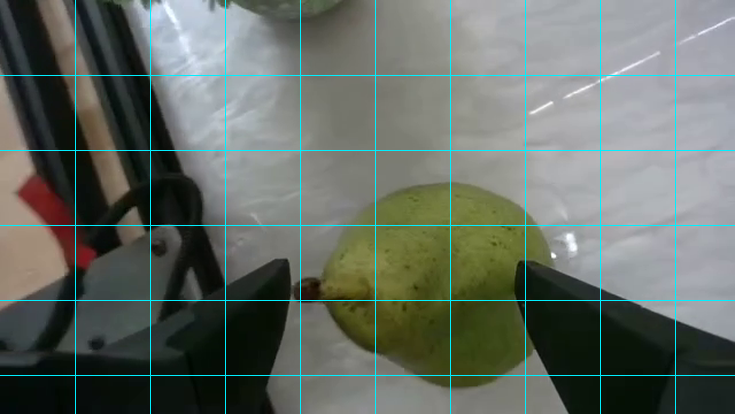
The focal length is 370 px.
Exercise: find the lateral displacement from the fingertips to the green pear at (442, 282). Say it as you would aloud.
One centimetre right.

